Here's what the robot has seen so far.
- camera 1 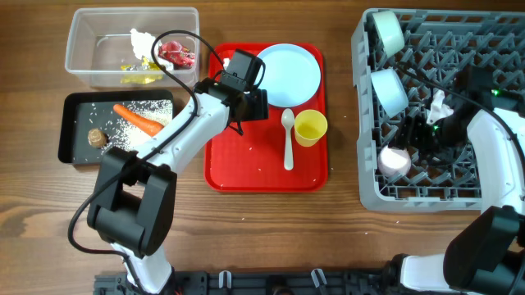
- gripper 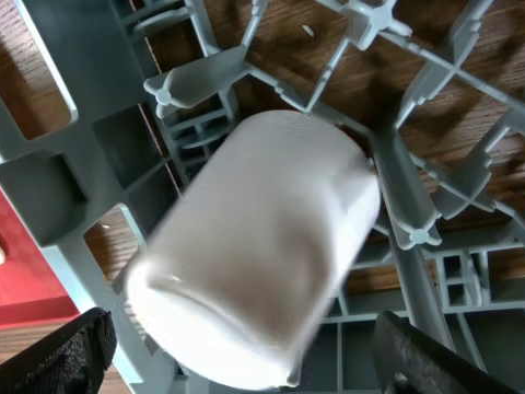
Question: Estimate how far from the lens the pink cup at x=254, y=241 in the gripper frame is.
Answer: The pink cup at x=254, y=241 in the gripper frame sits about 0.103 m away.

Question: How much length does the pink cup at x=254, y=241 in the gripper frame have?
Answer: Best guess, 0.101 m.

